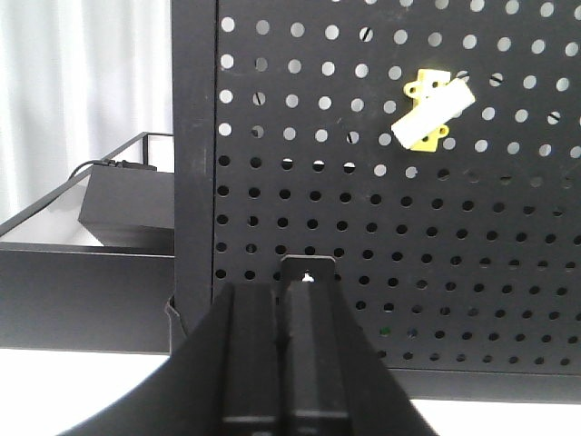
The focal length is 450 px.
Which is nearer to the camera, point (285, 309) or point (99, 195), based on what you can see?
point (285, 309)

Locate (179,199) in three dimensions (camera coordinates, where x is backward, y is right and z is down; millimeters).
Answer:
(-228, -51, 0)

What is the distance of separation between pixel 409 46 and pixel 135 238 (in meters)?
0.203

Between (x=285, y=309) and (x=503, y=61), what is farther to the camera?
(x=503, y=61)

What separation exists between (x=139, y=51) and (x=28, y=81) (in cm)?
22.8

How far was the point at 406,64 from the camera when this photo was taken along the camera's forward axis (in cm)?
21.0

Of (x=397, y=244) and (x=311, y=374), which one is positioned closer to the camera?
(x=311, y=374)

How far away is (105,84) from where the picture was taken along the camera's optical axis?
918 mm

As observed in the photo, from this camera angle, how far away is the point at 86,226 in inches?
11.28

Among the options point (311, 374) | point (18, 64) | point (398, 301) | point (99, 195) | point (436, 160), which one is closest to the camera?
point (311, 374)

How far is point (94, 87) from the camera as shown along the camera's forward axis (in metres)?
0.917

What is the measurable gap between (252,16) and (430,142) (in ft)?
0.332

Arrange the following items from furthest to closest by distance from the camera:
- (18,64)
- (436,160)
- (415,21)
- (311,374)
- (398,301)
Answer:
(18,64) > (398,301) > (436,160) > (415,21) > (311,374)

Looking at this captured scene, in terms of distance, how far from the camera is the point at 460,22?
20.5 cm

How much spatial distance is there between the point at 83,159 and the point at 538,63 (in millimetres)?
921

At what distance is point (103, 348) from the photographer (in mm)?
295

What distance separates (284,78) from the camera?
0.211 m

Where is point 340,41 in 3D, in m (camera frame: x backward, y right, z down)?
(-0.207, 0.028, -0.072)

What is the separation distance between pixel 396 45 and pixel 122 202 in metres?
0.188

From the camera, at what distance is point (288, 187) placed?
0.750 ft

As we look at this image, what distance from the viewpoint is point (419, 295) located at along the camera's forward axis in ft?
0.822

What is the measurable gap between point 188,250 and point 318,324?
0.526ft

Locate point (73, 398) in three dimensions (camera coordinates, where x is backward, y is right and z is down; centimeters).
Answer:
(-26.6, -12.2, 11.8)
